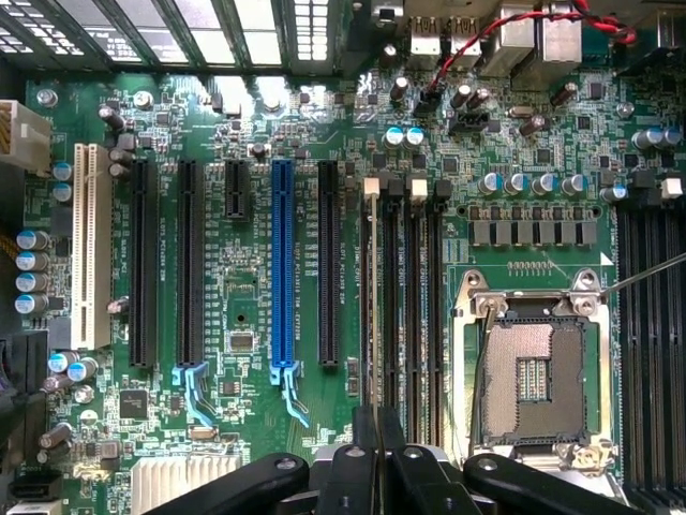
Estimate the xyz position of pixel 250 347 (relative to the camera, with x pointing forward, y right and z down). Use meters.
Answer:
(0.191, -0.042, 0.038)

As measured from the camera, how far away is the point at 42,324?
18.5cm

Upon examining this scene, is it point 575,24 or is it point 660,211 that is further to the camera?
point 660,211

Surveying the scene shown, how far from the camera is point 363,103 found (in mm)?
199

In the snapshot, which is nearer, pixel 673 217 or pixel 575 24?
pixel 575 24

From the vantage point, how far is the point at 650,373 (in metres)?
0.200

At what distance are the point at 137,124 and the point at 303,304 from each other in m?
0.112

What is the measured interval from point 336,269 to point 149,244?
84 millimetres

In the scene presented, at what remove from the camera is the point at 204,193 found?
19.3cm

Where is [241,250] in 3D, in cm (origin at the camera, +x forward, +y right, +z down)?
(19.3, -4.6, -0.5)

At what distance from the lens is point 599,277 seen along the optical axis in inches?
7.93

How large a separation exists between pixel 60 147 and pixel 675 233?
29.1cm

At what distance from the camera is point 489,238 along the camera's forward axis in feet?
0.640

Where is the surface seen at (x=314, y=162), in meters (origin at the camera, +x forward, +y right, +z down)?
(0.196, -0.013, -0.046)

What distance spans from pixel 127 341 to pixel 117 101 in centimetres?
10.9

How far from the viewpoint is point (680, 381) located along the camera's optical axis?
0.657 feet

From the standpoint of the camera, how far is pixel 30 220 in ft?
0.612

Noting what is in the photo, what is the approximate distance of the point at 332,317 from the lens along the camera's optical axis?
190 millimetres

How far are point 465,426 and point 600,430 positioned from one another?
0.216 ft

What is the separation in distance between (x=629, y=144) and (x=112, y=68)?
248 mm
